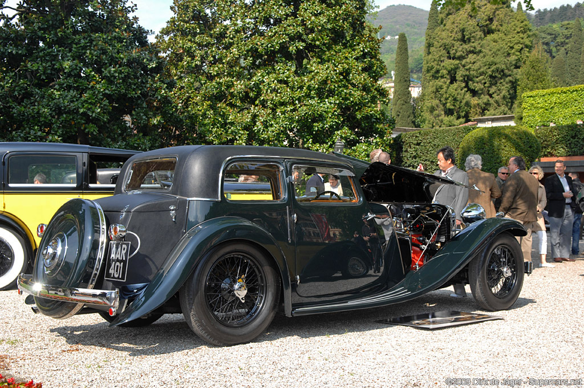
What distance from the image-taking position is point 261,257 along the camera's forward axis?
478cm

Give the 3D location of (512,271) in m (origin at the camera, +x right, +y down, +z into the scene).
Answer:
(2.59, 0.91, 6.47)

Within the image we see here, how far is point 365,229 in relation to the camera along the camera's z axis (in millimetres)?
5602

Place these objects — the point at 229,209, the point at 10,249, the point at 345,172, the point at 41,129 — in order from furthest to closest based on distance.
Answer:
the point at 41,129 > the point at 10,249 > the point at 345,172 > the point at 229,209

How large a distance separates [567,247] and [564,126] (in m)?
17.9

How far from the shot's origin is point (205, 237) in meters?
4.43

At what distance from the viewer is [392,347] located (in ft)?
15.4

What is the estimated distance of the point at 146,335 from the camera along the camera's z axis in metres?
5.25

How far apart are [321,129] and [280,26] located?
4571 mm

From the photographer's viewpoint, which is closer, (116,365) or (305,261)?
(116,365)

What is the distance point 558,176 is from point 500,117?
36550mm

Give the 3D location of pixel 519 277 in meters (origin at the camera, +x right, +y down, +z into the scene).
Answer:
(2.67, 0.98, 6.48)

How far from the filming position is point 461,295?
7.08 m

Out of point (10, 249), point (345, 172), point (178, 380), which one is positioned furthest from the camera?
point (10, 249)

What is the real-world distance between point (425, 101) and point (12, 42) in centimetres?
4038

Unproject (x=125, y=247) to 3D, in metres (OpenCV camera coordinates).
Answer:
(-1.38, 0.44, 4.58)

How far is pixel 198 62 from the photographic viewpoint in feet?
79.0

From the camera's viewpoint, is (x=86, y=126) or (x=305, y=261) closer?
(x=305, y=261)

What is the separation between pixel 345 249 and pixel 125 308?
7.00ft

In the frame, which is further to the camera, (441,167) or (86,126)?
(86,126)

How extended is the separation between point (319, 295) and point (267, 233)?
0.86 metres

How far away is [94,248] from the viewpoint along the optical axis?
450 centimetres

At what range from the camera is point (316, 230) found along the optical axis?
5.21 meters
